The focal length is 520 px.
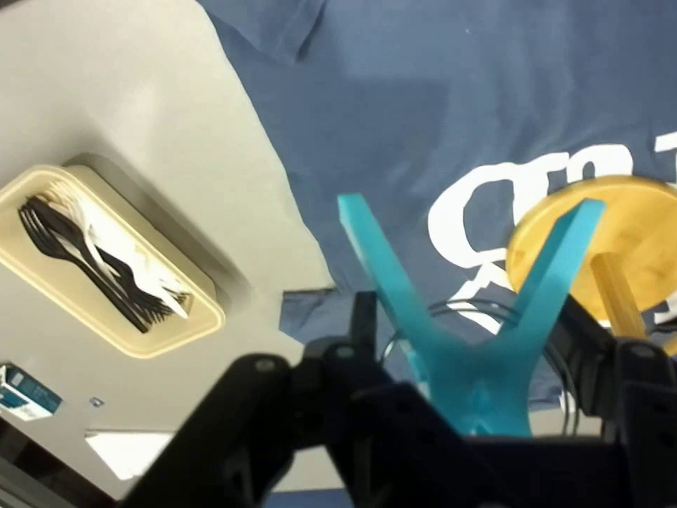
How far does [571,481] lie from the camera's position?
3.33 inches

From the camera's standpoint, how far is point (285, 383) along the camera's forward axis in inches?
4.58

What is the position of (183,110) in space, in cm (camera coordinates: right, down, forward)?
(-12.8, -11.9, 43.5)

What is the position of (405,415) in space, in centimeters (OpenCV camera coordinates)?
(1.2, 2.9, 9.3)

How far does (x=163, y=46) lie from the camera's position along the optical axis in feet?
1.312

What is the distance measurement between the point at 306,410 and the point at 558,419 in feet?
2.093

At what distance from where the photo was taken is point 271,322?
606 mm

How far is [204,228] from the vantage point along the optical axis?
0.521 m

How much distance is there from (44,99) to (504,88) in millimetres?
376

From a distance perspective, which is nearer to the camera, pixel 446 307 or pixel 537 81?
pixel 537 81

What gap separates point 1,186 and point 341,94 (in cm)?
35.4

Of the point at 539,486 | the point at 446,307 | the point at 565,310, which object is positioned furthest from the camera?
the point at 446,307

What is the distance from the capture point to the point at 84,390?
764 mm

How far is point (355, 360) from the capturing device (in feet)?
0.394

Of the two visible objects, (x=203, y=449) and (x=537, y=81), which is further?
(x=537, y=81)

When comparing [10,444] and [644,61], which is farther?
[10,444]

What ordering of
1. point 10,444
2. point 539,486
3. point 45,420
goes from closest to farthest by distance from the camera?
point 539,486 < point 45,420 < point 10,444

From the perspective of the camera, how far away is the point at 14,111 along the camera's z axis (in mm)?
459

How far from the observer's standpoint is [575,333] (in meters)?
0.141

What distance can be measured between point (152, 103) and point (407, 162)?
8.55 inches

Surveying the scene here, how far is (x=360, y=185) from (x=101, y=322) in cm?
33.0

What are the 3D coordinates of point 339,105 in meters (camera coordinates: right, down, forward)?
(0.001, -0.118, 0.410)

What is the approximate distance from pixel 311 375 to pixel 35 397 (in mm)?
794
